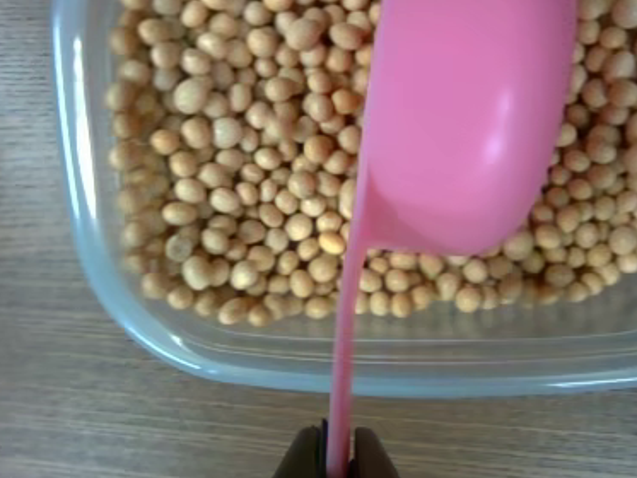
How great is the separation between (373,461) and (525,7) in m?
0.08

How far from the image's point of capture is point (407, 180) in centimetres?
9.8

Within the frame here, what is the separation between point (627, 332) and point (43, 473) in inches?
8.73

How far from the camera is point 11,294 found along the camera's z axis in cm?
21.4

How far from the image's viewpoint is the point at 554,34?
0.09m

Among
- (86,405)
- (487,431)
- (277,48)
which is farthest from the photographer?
(86,405)

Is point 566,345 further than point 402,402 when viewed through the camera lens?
No

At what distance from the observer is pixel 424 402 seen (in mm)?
199

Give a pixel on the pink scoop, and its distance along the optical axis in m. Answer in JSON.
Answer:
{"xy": [470, 99], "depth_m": 0.092}

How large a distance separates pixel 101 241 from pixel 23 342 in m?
0.12

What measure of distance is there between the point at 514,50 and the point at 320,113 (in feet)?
0.22

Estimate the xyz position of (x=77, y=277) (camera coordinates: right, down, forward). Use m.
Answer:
(-0.090, 0.014, 0.210)

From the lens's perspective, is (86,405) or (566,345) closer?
(566,345)

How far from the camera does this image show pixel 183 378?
210 millimetres

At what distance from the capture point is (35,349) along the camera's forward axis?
0.22 meters

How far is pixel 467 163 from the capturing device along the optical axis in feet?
0.31

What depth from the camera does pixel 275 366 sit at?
127mm

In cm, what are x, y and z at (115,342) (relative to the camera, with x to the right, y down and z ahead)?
(-7.7, 3.9, 21.2)
